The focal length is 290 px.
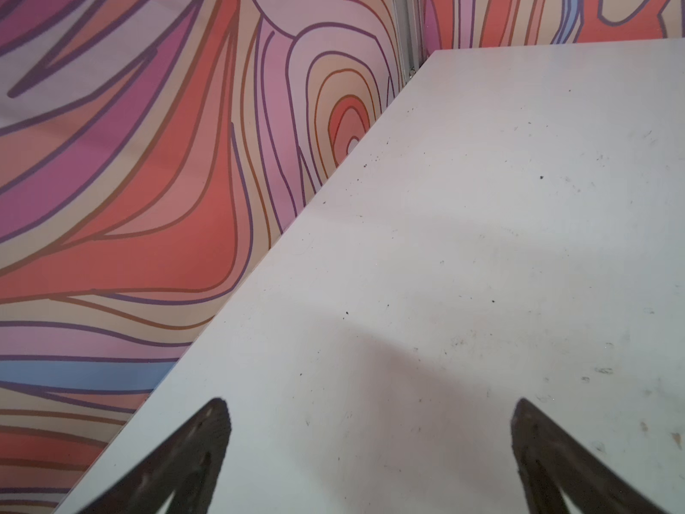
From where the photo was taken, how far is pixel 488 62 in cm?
36.9

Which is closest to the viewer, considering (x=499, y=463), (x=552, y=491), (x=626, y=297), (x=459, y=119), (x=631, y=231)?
(x=552, y=491)

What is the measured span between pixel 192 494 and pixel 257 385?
13.3cm

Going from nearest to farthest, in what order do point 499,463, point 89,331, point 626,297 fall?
point 499,463
point 626,297
point 89,331

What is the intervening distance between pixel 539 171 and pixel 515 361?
6.53 inches

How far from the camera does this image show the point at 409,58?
0.460 meters

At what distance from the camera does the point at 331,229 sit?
11.07 inches

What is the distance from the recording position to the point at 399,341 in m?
0.197

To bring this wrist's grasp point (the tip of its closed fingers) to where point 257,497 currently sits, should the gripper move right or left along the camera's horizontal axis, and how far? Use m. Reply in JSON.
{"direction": "left", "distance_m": 0.056}

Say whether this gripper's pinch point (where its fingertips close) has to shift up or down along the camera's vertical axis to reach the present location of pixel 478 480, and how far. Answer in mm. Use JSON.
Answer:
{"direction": "down", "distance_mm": 57}

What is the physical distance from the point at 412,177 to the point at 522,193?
0.102 meters

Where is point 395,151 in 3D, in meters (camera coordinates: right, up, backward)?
(0.062, 0.112, -0.321)

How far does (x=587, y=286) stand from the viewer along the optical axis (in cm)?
17.5

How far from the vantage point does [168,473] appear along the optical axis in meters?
0.073

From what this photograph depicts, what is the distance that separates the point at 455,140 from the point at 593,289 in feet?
0.630

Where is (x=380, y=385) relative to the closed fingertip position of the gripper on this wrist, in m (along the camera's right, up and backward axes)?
(0.018, -0.028, -0.089)

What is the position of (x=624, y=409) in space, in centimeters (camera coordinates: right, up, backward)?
(14.5, -7.4, -13.7)

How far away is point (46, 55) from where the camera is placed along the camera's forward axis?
0.622ft

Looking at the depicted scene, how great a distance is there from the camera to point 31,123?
193 mm

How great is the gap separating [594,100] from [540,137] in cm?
7.5

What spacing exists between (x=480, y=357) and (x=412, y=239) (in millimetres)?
104

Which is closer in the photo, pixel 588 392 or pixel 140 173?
pixel 588 392

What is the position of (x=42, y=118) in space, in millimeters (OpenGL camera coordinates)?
(-188, 82, -196)

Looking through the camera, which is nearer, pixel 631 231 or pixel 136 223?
pixel 631 231

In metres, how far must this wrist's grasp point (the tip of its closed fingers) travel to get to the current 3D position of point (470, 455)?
0.095

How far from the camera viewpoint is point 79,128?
20.9 cm

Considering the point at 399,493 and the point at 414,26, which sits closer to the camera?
the point at 399,493
